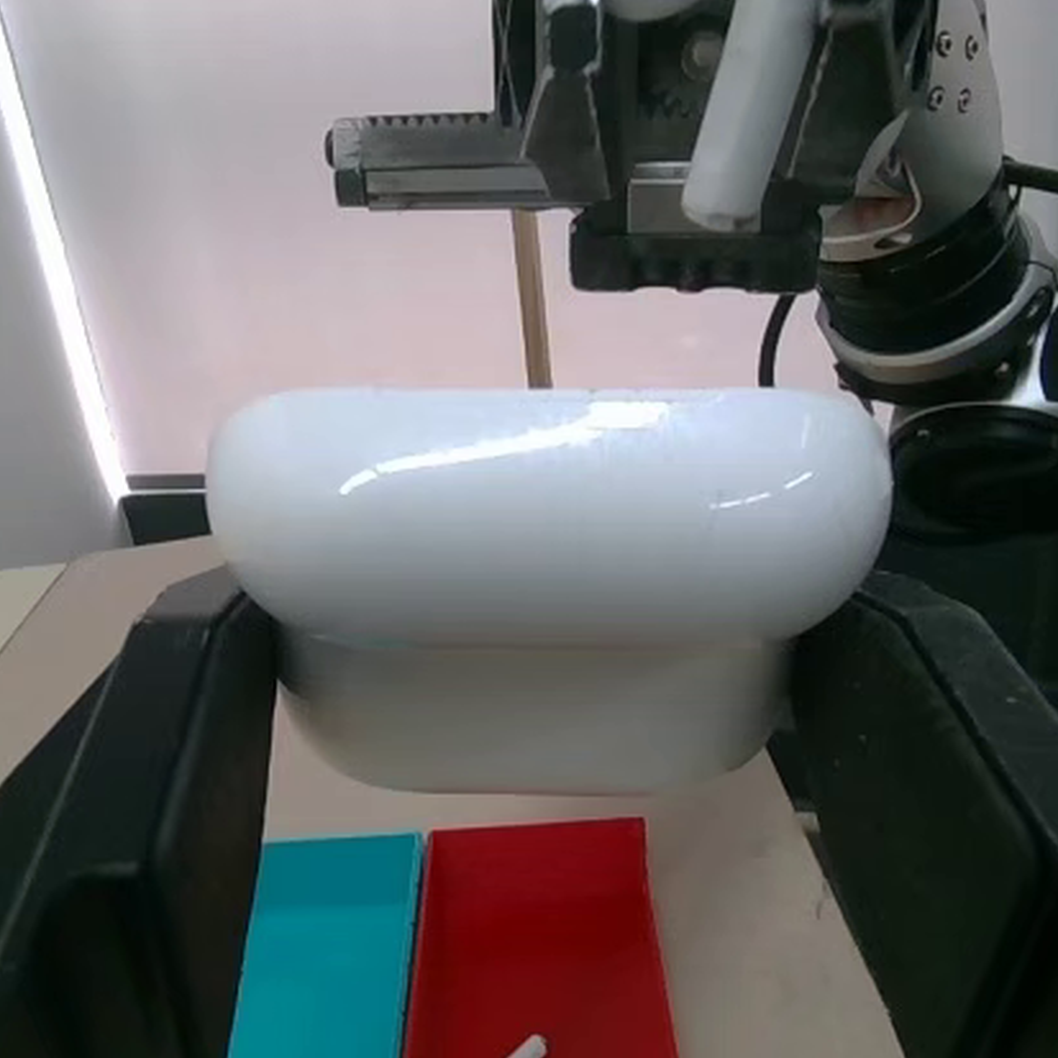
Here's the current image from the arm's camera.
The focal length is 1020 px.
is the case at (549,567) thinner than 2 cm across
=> No
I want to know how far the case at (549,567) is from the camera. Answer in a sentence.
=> Its depth is about 7.6 cm.
